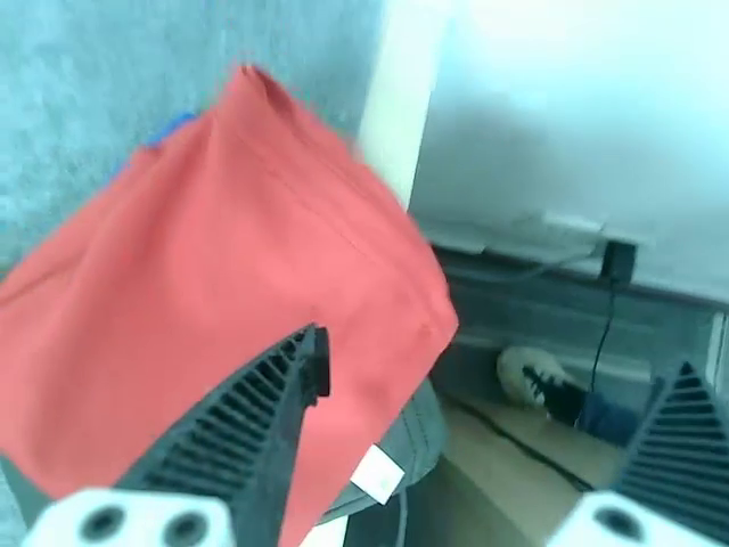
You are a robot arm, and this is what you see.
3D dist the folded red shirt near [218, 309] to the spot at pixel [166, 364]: 3.1 centimeters
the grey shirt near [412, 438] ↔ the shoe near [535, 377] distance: 69.0 centimeters
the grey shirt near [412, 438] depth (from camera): 24.3 centimeters
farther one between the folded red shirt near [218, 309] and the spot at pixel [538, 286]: the spot at pixel [538, 286]
